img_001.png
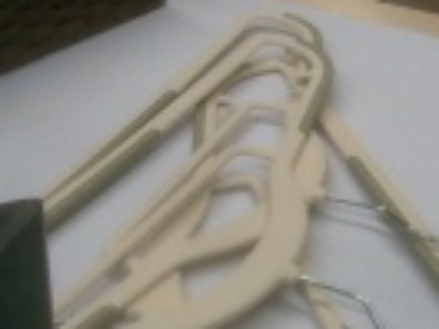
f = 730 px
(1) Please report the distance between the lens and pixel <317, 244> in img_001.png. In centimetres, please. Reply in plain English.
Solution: From where the picture was taken, pixel <317, 244> in img_001.png is about 32 centimeters away.
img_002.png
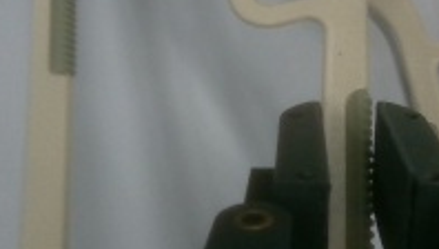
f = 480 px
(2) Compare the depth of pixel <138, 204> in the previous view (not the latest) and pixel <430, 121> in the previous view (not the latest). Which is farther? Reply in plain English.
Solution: Looking at pixel <138, 204> in the previous view (not the latest) and pixel <430, 121> in the previous view (not the latest), the one further back is pixel <430, 121> in the previous view (not the latest).
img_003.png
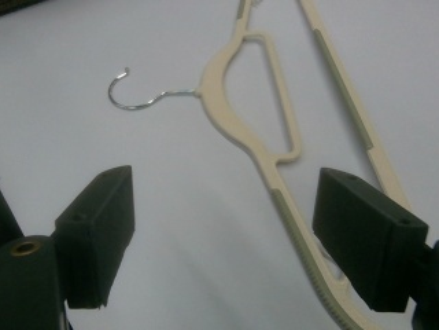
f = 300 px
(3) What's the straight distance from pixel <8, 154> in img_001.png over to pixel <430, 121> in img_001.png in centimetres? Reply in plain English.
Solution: Measured in 3D, the distance from pixel <8, 154> in img_001.png to pixel <430, 121> in img_001.png is 23 centimeters.
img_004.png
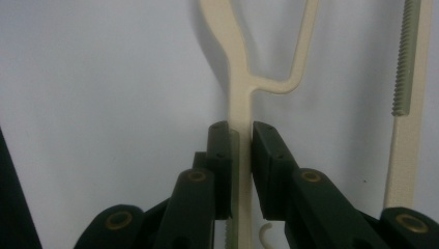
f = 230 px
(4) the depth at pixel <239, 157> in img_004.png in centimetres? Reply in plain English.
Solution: Pixel <239, 157> in img_004.png lies at roughly 9 centimeters from the camera.
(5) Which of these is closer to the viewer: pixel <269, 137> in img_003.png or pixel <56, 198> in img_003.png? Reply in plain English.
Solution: Of pixel <269, 137> in img_003.png and pixel <56, 198> in img_003.png, nearest the camera position is pixel <56, 198> in img_003.png.
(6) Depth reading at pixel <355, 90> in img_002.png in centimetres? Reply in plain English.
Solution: Pixel <355, 90> in img_002.png has a depth from the camera of 9 centimeters.
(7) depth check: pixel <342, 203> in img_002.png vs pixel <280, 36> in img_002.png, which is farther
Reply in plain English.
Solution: Looking at pixel <342, 203> in img_002.png and pixel <280, 36> in img_002.png, the one further back is pixel <280, 36> in img_002.png.
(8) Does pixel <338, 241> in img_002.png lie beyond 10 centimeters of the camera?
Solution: No.
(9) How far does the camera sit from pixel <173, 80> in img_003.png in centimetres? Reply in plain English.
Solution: The scene depth at pixel <173, 80> in img_003.png is 27 centimeters.
